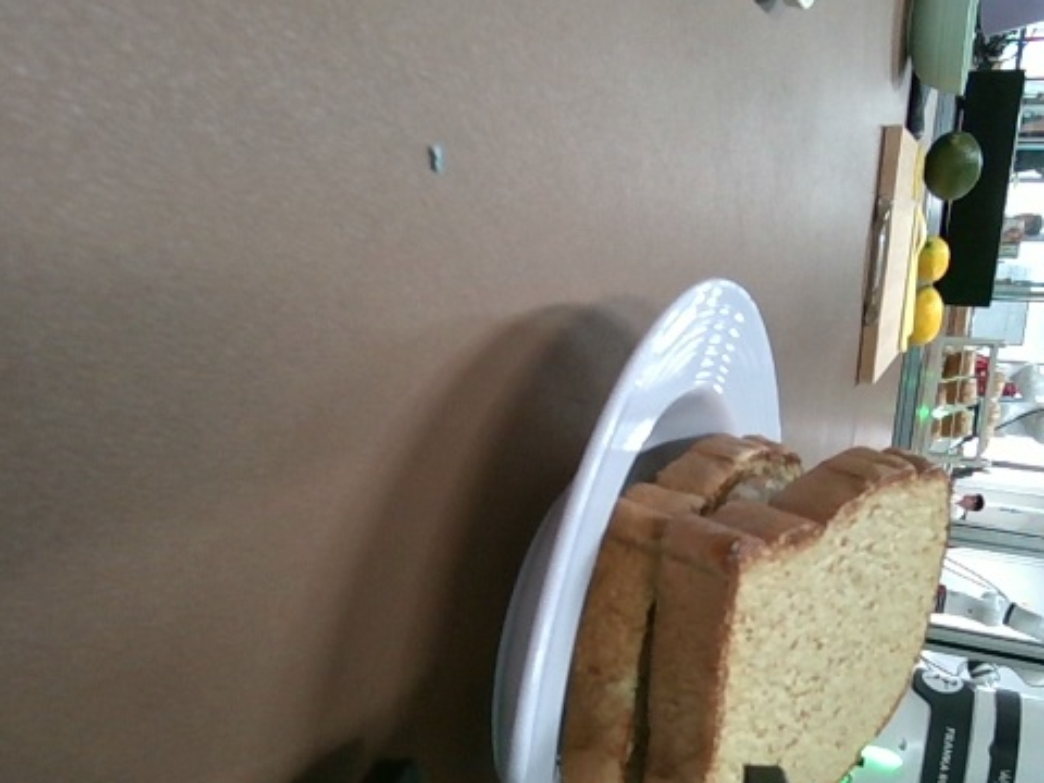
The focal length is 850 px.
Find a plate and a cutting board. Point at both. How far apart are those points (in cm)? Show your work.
Plate: at (701, 373), depth ≈ 22.9 cm
Cutting board: at (899, 209), depth ≈ 82.4 cm
Offset across the image ≈ 35.5 cm
Depth offset = 82.4 - 22.9 = 59.5 cm
Total distance = √(offset across the image² + depth offset²) = √(35.5² + 59.5²) = 69.3 cm
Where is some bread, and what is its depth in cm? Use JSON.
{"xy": [792, 601], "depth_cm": 19.8}
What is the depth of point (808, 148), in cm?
46.6
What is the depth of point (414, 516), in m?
0.166
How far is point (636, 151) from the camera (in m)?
0.244
